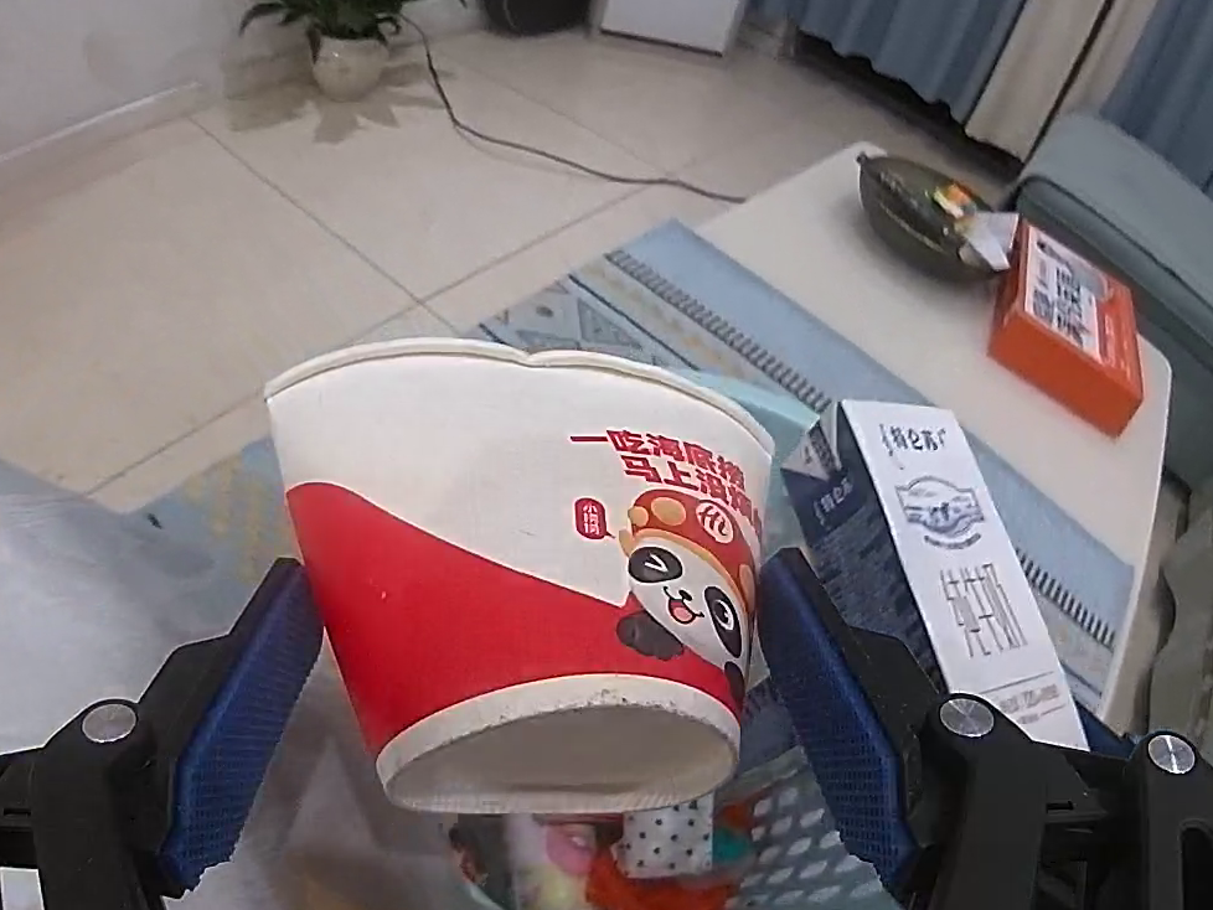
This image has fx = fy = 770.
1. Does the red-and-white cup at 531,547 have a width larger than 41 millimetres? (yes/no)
yes
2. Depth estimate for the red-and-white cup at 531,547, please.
9.6 centimetres
